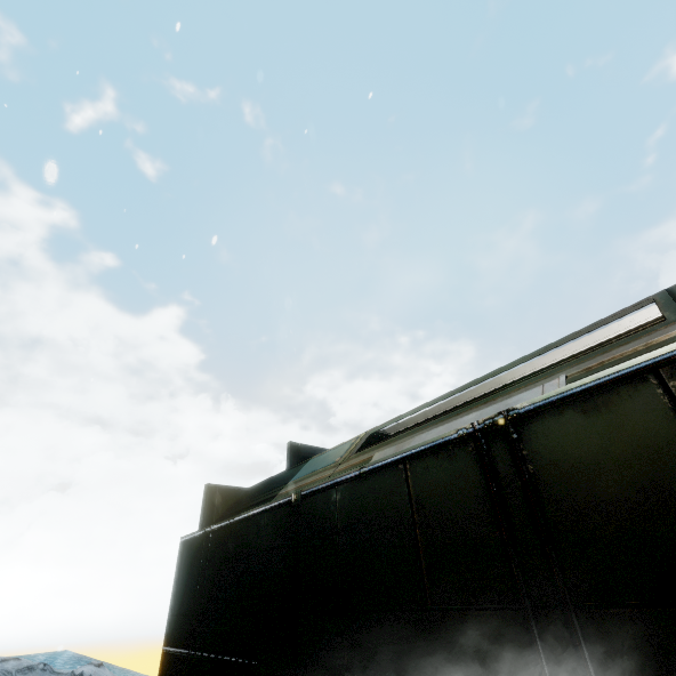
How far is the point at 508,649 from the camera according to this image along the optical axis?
1988 mm

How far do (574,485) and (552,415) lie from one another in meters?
0.41

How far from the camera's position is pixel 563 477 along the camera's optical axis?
2056mm

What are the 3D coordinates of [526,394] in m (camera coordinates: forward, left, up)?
(2.87, -1.48, -0.46)

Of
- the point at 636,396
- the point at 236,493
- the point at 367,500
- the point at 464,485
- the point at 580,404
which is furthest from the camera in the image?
the point at 236,493

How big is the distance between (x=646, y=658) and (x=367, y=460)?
2.64 m

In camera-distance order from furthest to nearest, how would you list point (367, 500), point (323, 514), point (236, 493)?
point (236, 493)
point (323, 514)
point (367, 500)

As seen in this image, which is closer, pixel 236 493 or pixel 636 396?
pixel 636 396

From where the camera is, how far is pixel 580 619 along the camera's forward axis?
5.89 feet

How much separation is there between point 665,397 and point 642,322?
1939 millimetres

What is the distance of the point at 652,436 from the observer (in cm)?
181

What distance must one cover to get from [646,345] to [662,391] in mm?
699

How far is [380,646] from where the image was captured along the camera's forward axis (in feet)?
8.52

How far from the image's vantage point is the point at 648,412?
186 centimetres

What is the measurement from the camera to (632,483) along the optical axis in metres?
1.81

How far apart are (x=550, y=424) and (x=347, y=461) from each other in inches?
107

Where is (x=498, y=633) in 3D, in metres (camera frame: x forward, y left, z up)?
(2.05, -0.91, -1.68)

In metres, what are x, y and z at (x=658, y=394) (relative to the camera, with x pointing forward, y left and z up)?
(1.85, -1.62, -0.29)

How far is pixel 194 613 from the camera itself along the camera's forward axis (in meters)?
4.95

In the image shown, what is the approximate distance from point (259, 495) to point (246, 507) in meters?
0.28

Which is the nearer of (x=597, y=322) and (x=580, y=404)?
(x=580, y=404)

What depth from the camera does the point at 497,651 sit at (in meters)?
2.03
